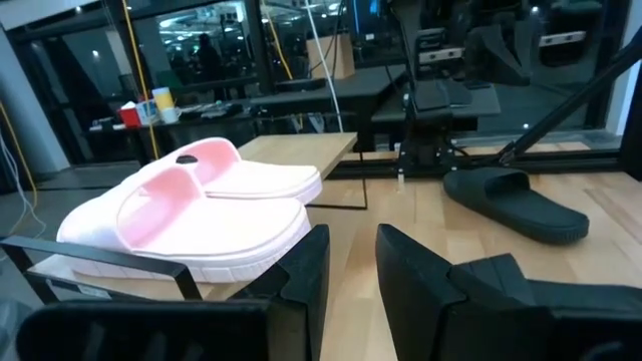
How far does the camera sit from pixel [142, 268] in cm?
Answer:
21.4 centimetres
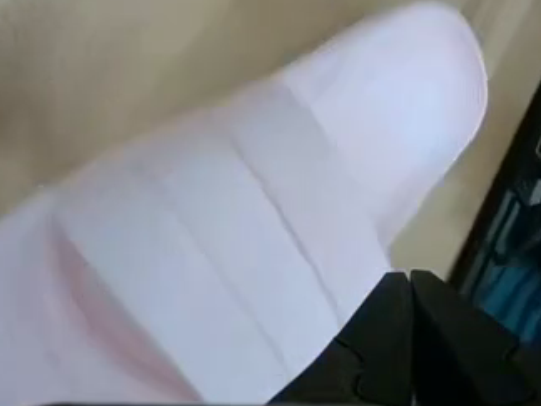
How far does the camera sit from pixel [456, 30] in cm?
Answer:
23.1 centimetres
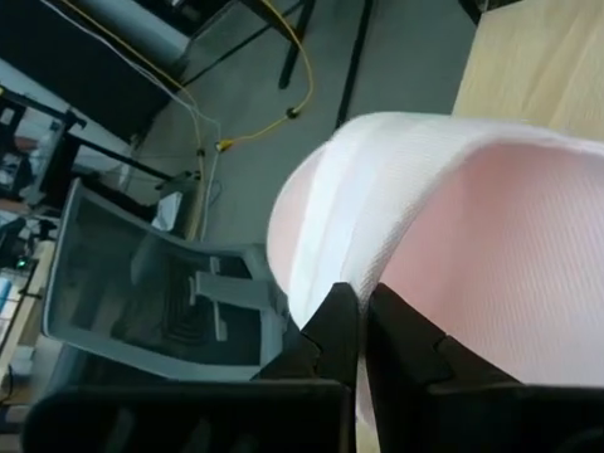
How far does the camera sit from pixel [230, 78] in cm?
Answer:
359.7 centimetres
